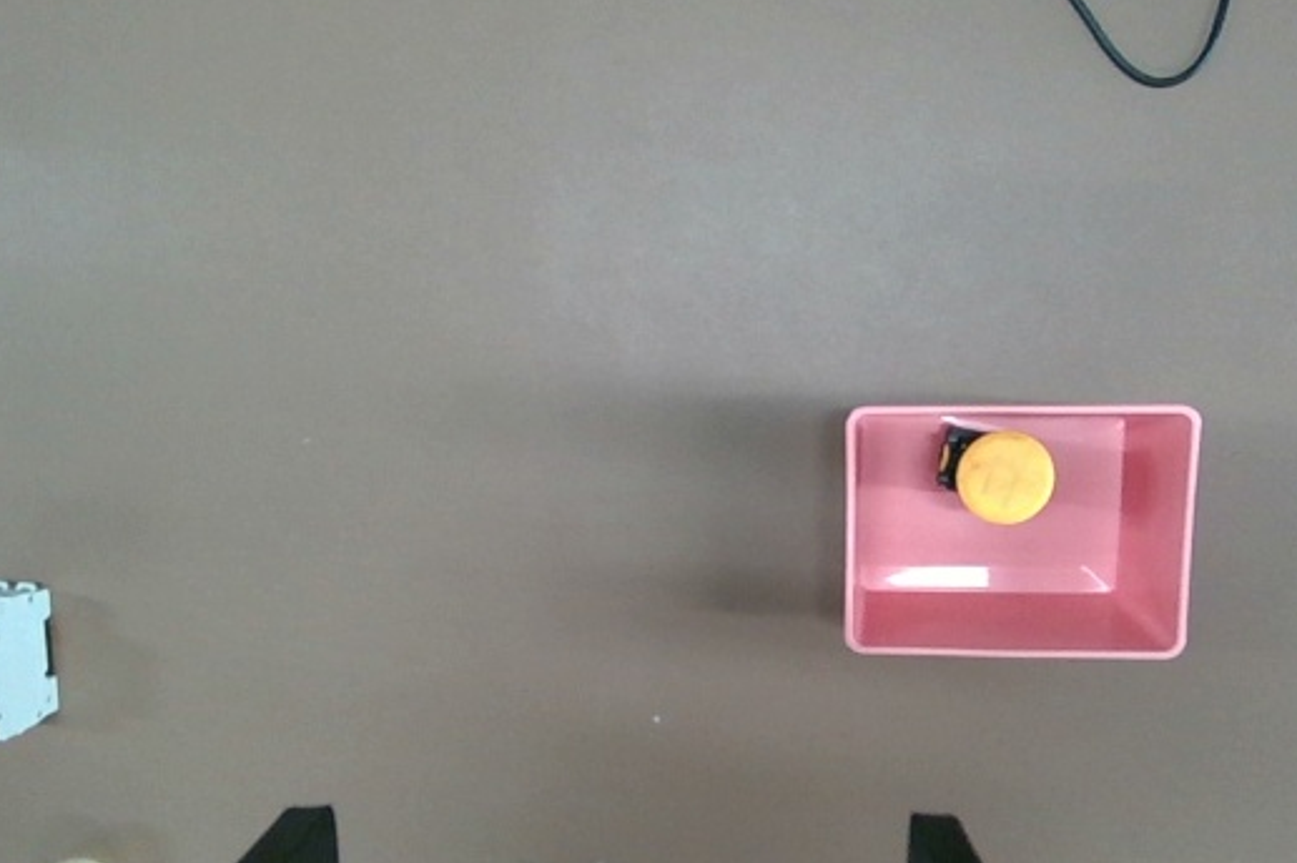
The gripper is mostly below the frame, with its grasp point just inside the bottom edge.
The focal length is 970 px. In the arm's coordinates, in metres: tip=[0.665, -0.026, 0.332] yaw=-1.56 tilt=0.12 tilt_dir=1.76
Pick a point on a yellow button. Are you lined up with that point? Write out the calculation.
Yellow button: at (1004, 470)
Spot straight below the gripper: (748, 512)
Gap right in the picture ≈ 0.109 m
Gap up in the picture ≈ 0.032 m
Picture right, in the arm's axes = (cos(yaw), sin(yaw)) = (cos(-1.56), sin(-1.56)) = (0.011, -1.000)
Picture up, in the arm's axes = (-sin(yaw), cos(yaw)) = (1.000, 0.011)
Move = gap right × picture right + gap up × picture up = 0.109 × (0.011, -1.000) + 0.032 × (1.000, 0.011) = (0.033, -0.109) m
Target = tip + move = (0.665, -0.026) + (0.033, -0.109) = (0.698, -0.135) m
Distance to move = √(0.033² + (-0.109)²) = 0.114 m
Lined up (within 0.02 m)? 0.114 ≥ 0.02, so no
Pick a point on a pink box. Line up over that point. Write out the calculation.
Pink box: at (1087, 580)
Spot straight below the gripper: (748, 512)
Gap right in the picture ≈ 0.168 m
Gap up in the picture ≈ -0.034 m
Picture right, in the arm's axes = (cos(yaw), sin(yaw)) = (cos(-1.56), sin(-1.56)) = (0.011, -1.000)
Picture up, in the arm's axes = (-sin(yaw), cos(yaw)) = (1.000, 0.011)
Move = gap right × picture right + gap up × picture up = 0.168 × (0.011, -1.000) + (-0.034) × (1.000, 0.011) = (-0.032, -0.168) m
Target = tip + move = (0.665, -0.026) + (-0.032, -0.168) = (0.633, -0.194) m
Distance to move = √((-0.032)² + (-0.168)²) = 0.171 m
Lined up before moving (within 0.02 m)? 0.171 ≥ 0.02, so no
